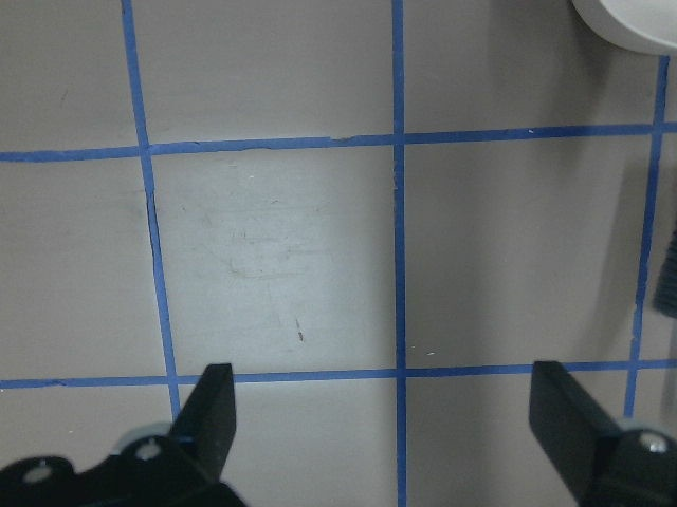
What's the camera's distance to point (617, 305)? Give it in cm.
Estimated at 49.5 centimetres.
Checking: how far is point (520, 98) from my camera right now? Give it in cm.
About 45.3 centimetres.
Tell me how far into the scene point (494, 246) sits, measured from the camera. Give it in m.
0.483 metres, roughly.
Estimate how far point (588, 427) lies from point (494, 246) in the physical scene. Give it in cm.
About 38.8 centimetres.
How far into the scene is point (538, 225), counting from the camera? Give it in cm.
It's 47.8 centimetres away.
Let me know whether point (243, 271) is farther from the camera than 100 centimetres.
no
